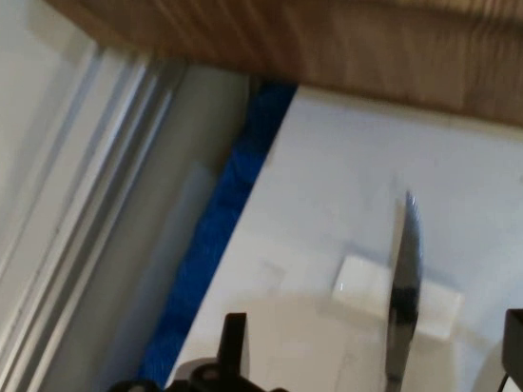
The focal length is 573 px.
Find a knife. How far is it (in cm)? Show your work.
Location: (403, 284)
Endpoints: (389, 304), (418, 307)
Apparent size = √((418 - 389)² + (307 - 304)²) = 29 px
True size ≈ 1.7 cm
Distance = focal length · true size / apparent size = 573 · 1.7 / 29 = 33.6 cm
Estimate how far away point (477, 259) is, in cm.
35.6
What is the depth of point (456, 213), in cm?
36.5
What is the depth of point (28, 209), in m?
0.454
